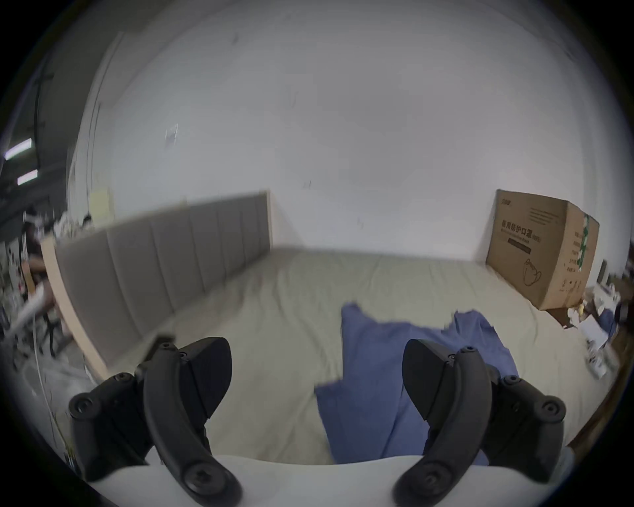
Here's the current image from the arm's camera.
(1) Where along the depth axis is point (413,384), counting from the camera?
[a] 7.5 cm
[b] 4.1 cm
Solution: [a] 7.5 cm
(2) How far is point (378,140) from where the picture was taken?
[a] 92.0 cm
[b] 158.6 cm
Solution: [a] 92.0 cm
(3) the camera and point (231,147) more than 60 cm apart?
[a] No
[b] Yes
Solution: [b] Yes
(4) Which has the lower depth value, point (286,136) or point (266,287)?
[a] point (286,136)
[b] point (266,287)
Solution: [b] point (266,287)
